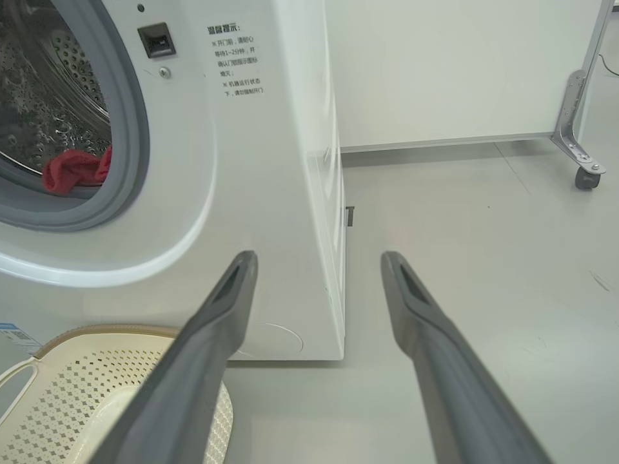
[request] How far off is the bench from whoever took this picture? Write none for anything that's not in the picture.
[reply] none
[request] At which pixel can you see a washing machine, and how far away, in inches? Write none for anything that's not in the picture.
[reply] [256, 193], 11.3 inches
